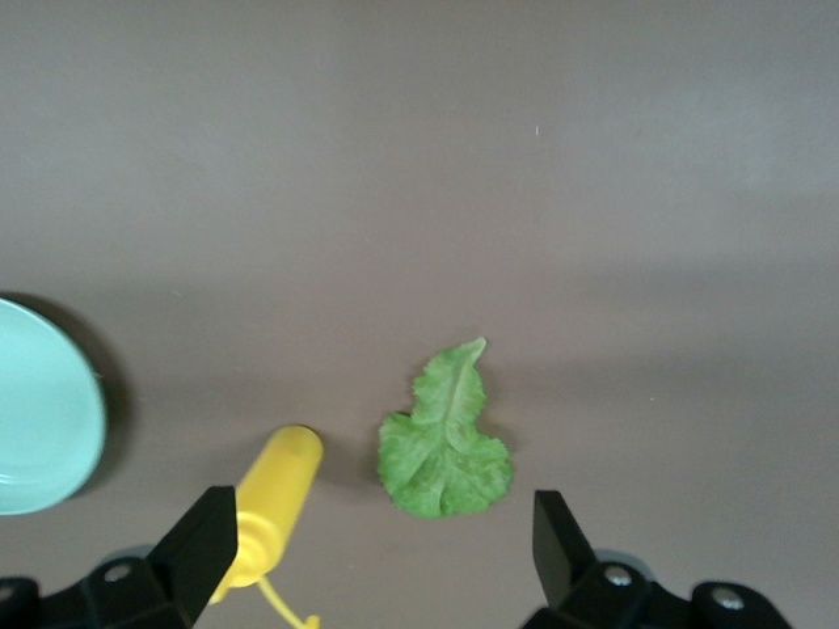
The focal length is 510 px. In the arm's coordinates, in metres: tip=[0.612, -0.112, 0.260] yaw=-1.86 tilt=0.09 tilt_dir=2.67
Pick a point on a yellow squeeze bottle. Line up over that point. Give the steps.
Yellow squeeze bottle: at (272, 492)
Spot straight below the gripper: (411, 323)
Gap right in the image: about -0.093 m
Gap up in the image: about -0.093 m
Image right, in the arm's axes = (cos(yaw), sin(yaw)) = (cos(-1.86), sin(-1.86)) = (-0.285, -0.958)
Image up, in the arm's axes = (-sin(yaw), cos(yaw)) = (0.958, -0.285)
Move = gap right * image right + gap up * image up = -0.093 * (-0.285, -0.958) + (-0.093) * (0.958, -0.285) = (-0.063, 0.116) m
New position = tip + move = (0.612, -0.112) + (-0.063, 0.116) = (0.549, 0.004) m
Distance to move = sqrt((-0.063)^2 + 0.116^2) = 0.132 m
Already lined up (within 0.02 m)? 0.132 >= 0.02, so no
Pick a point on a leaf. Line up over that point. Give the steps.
Leaf: at (441, 468)
Spot straight below the gripper: (411, 323)
Gap right in the image: about 0.024 m
Gap up in the image: about -0.125 m
Image right, in the arm's axes = (cos(yaw), sin(yaw)) = (cos(-1.86), sin(-1.86)) = (-0.285, -0.958)
Image up, in the arm's axes = (-sin(yaw), cos(yaw)) = (0.958, -0.285)
Move = gap right * image right + gap up * image up = 0.024 * (-0.285, -0.958) + (-0.125) * (0.958, -0.285) = (-0.127, 0.013) m
New position = tip + move = (0.612, -0.112) + (-0.127, 0.013) = (0.485, -0.099) m
Distance to move = sqrt((-0.127)^2 + 0.013^2) = 0.128 m
Already lined up (within 0.02 m)? 0.128 >= 0.02, so no
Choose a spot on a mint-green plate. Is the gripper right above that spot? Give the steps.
Mint-green plate: at (50, 393)
Spot straight below the gripper: (411, 323)
Gap right in the image: about -0.313 m
Gap up in the image: about -0.060 m
Image right, in the arm's axes = (cos(yaw), sin(yaw)) = (cos(-1.86), sin(-1.86)) = (-0.285, -0.958)
Image up, in the arm's axes = (-sin(yaw), cos(yaw)) = (0.958, -0.285)
Move = gap right * image right + gap up * image up = -0.313 * (-0.285, -0.958) + (-0.060) * (0.958, -0.285) = (0.032, 0.317) m
New position = tip + move = (0.612, -0.112) + (0.032, 0.317) = (0.644, 0.205) m
Distance to move = sqrt(0.032^2 + 0.317^2) = 0.319 m
Lined up (within 0.02 m)? 0.319 >= 0.02, so no
